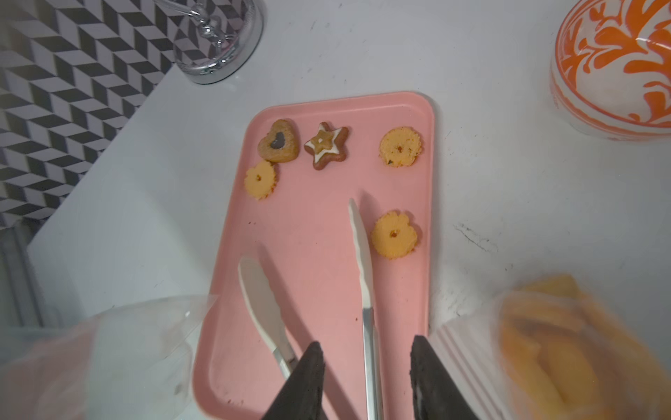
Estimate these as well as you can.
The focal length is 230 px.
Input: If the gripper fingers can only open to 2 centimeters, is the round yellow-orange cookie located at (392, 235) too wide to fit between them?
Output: Yes
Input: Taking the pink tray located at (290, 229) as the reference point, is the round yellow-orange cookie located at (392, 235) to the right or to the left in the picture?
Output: right
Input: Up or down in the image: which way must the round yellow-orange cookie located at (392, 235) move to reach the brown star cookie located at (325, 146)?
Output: up
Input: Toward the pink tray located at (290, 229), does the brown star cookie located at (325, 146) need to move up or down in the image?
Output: down
